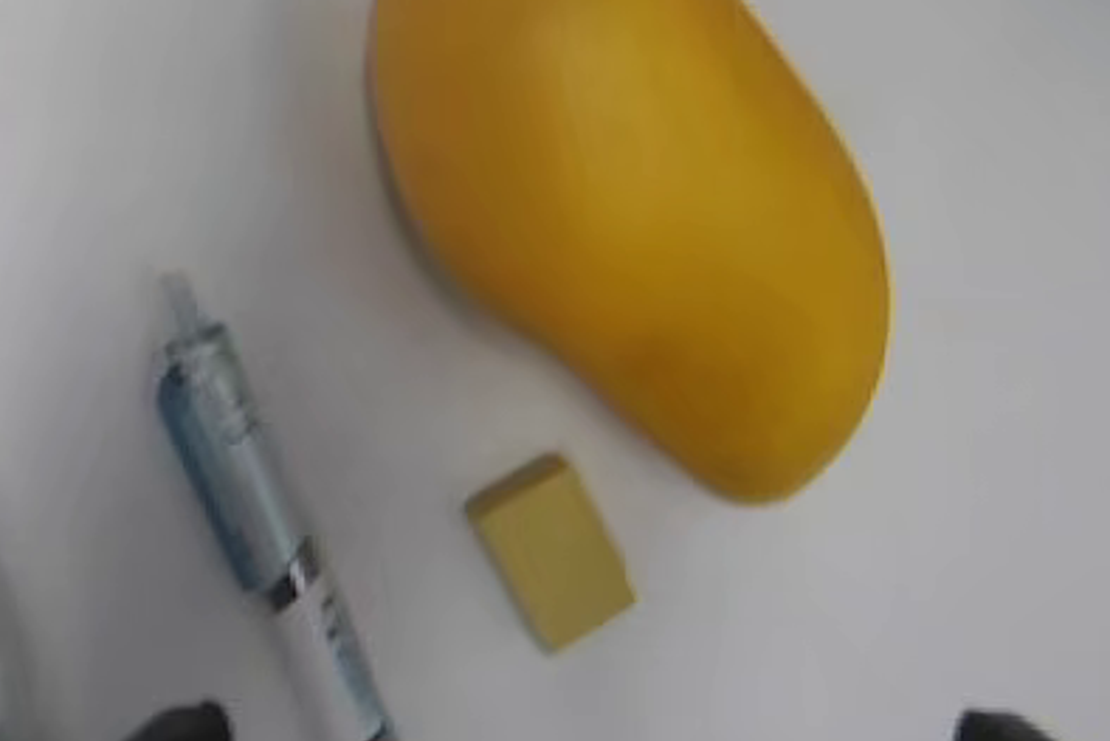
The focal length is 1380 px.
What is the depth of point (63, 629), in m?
0.250
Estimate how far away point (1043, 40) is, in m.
0.283
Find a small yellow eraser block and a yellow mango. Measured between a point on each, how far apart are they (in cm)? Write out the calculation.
Small yellow eraser block: pixel (536, 519), depth ≈ 26.2 cm
Yellow mango: pixel (618, 167), depth ≈ 21.0 cm
Gap in the image plane ≈ 5.8 cm
Depth gap = 26.2 − 21.0 = 5.2 cm
Distance = √(gap in the image plane² + depth gap²) = √(5.8² + 5.2²) = 7.8 cm
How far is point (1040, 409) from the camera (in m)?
0.302
